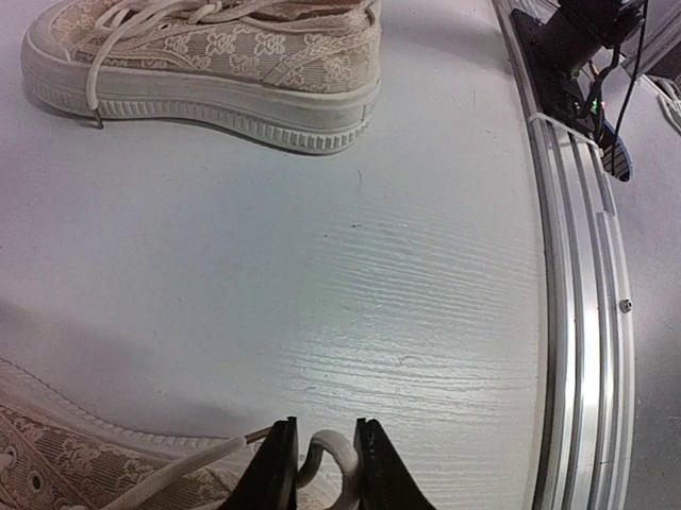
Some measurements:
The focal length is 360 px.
Q: dist the spot at pixel 231,99 to the aluminium rail @ 575,320?
A) 1.31 m
B) 0.77 m
C) 0.26 m
D) 0.45 m
A: C
Q: Work out how much farther the aluminium rail @ 575,320 lies from the camera than the spot at pixel 147,45 does.
A) 0.11 m
B) 0.05 m
A: B
Q: In this photo, does the spot at pixel 288,305 lie less than 0.084 m from the point the shot was taken from?
A) Yes
B) No
A: B
Q: What is the true 3D distance from the spot at pixel 632,400 to the spot at pixel 447,74?
A) 0.99 m
B) 1.76 m
C) 0.31 m
D) 0.55 m
A: C
Q: Tell me the distance from the viewpoint to the spot at pixel 231,99.
A) 0.19 m
B) 0.13 m
A: A
Q: Report the depth value at the spot at pixel 469,345.
A) 0.41 m
B) 0.09 m
C) 0.84 m
D) 0.20 m
A: D
Q: Can you estimate how far the spot at pixel 147,45 is from the spot at pixel 288,305?
A) 0.16 m
B) 0.11 m
C) 0.07 m
A: A
